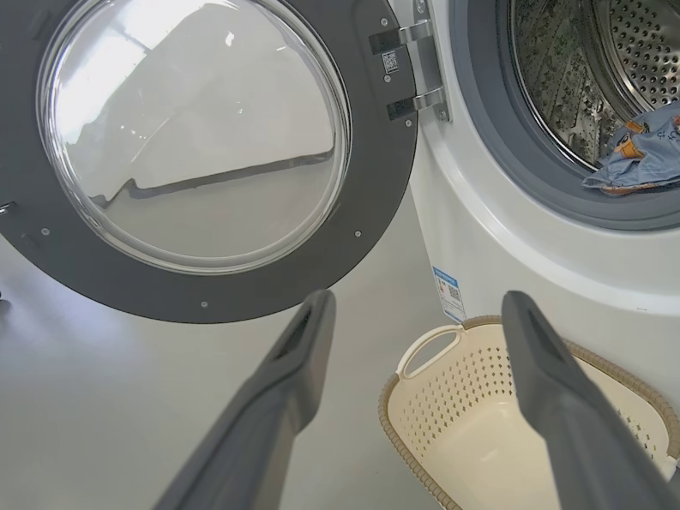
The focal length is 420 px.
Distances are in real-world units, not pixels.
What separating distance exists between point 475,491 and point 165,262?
45.3 cm

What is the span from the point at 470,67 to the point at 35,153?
1.429 ft

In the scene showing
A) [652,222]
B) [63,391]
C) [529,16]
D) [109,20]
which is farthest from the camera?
[63,391]

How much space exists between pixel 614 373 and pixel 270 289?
40.5 cm

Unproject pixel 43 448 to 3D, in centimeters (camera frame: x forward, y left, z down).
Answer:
(83.2, 52.6, 34.6)

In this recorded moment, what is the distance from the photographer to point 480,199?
512 mm

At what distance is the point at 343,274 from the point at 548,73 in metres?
0.382

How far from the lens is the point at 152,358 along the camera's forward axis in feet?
3.199

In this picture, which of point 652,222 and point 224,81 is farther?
point 224,81

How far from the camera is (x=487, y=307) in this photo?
1.976 ft

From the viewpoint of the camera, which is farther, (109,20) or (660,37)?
(660,37)

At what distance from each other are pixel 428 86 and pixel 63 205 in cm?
40.2

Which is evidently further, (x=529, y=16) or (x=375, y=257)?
(x=375, y=257)

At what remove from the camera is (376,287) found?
926 mm

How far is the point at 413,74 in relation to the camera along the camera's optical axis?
0.465m

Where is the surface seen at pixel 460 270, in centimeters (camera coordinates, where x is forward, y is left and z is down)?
(61.6, -18.2, 2.4)

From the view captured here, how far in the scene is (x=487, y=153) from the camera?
467 mm

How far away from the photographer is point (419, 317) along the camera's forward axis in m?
0.793

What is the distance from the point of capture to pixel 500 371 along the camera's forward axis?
1.857 feet

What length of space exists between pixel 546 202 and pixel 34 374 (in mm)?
1162

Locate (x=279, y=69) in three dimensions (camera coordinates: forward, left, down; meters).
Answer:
(0.429, 0.061, -0.189)

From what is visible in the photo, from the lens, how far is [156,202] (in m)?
0.466

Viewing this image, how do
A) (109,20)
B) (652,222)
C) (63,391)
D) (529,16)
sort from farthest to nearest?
(63,391) > (529,16) > (109,20) > (652,222)
